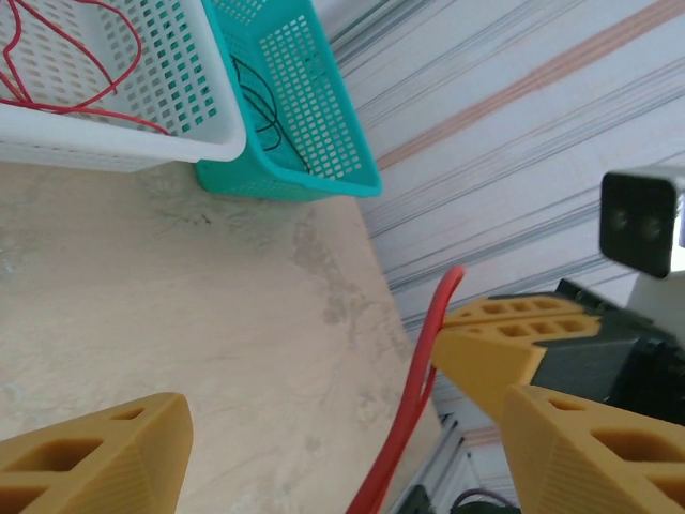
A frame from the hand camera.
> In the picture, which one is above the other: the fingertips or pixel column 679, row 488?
In the picture, the fingertips are above pixel column 679, row 488.
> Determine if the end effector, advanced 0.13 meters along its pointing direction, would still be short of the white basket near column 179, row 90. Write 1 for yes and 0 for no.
1
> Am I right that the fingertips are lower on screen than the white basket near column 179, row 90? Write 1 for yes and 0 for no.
1.
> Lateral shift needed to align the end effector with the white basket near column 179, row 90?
0.140 meters left to line up with the white basket near column 179, row 90.
